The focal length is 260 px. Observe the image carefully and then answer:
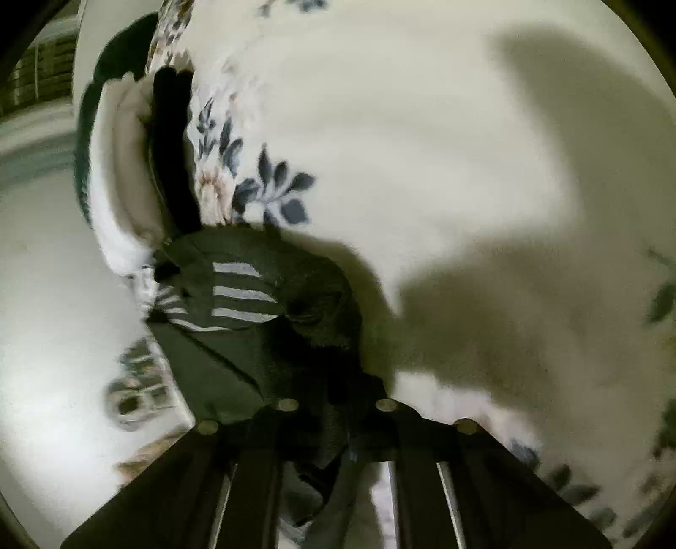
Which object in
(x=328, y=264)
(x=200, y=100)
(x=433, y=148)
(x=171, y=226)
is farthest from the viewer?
(x=171, y=226)

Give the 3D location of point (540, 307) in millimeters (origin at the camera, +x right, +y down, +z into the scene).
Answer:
(56, 6, 55)

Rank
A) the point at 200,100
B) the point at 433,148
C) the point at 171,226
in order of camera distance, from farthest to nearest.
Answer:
the point at 171,226
the point at 200,100
the point at 433,148

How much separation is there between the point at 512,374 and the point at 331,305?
0.238 feet

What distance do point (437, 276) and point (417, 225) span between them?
0.055 ft

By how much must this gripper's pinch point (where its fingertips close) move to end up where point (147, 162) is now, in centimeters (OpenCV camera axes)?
(-19.7, -16.3, 5.9)

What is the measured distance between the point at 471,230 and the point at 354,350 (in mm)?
69

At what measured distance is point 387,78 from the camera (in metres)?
0.066

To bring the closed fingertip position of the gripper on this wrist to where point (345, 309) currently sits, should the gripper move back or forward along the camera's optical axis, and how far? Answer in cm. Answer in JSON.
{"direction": "back", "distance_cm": 2.6}

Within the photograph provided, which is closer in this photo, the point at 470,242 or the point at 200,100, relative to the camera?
the point at 470,242

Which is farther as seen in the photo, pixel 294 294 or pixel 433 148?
pixel 294 294

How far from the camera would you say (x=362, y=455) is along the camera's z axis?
6.7 centimetres

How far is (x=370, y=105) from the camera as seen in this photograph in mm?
71

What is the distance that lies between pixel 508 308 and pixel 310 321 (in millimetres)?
77

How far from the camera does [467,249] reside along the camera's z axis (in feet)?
0.217

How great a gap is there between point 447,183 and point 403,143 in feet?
0.062

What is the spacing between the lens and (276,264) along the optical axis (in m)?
0.117

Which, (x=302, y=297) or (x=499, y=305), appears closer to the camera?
(x=499, y=305)

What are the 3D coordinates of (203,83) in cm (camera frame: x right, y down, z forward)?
(-11.8, -17.8, 15.0)

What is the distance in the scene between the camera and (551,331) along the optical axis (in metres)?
0.054

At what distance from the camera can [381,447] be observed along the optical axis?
2.63 inches

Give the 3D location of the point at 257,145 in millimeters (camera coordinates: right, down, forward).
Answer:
(-42, -73, 116)

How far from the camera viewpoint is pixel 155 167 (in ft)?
0.631

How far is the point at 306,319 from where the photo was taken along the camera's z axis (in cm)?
11.0

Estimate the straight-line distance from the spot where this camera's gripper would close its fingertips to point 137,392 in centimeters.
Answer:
211.4

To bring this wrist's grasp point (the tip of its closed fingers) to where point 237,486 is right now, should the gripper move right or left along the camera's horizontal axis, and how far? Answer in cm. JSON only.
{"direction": "left", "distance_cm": 2.5}
